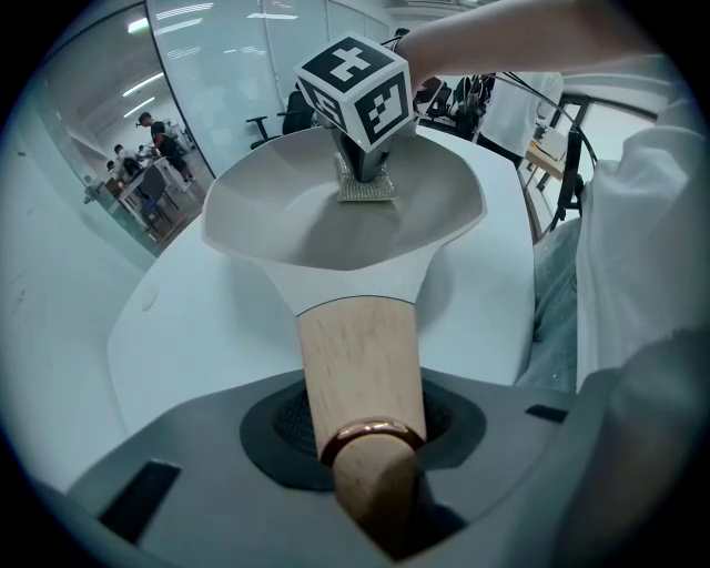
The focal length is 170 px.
**i need the depth for the point at <508, 282>
I need it in cm. Just the number.**
18.7

**Give me the range from the camera to the point at <428, 342>. I need it in cm. Just the number.**
15.9

**Checking: how far is the point at <203, 273> from my camera right now (cm)? Just the number.**
20.1

**So is the point at <266, 303> further from the camera than 37 centimeters, would you say? Yes or no?**
No.

**Camera-to-point at <443, 293> range (cm)? Just the number.**
18.5

**Estimate the distance between the camera and the point at <429, 351>. I need it in cm. Just the number.**
15.5

**Please estimate how far the point at <443, 293> lies from the point at <203, 273>. I need it in cm. Just the number.**
33.6

